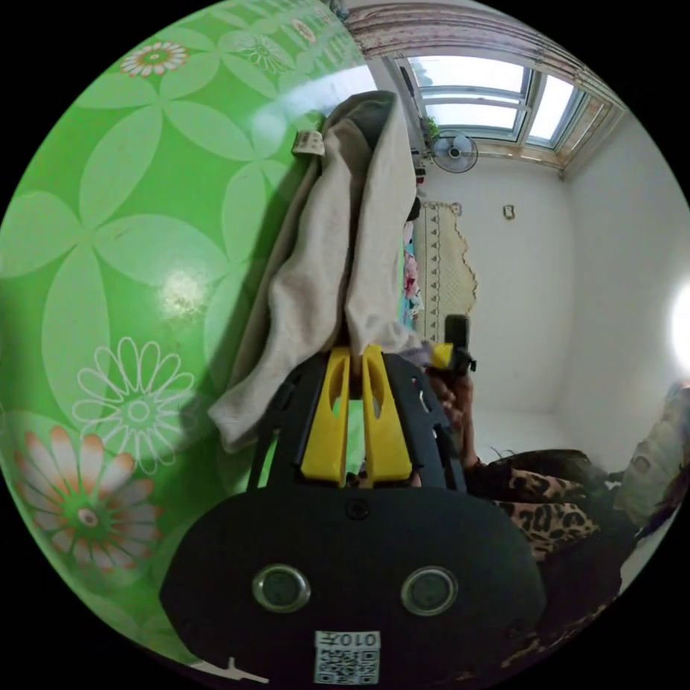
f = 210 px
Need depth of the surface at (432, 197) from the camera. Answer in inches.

111.6 in

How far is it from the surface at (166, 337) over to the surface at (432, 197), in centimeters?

402.9 cm

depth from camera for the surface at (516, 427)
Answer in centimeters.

275.1 cm

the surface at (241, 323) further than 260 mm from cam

no

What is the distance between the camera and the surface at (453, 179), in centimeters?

258.0 cm

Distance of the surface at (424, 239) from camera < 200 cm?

no

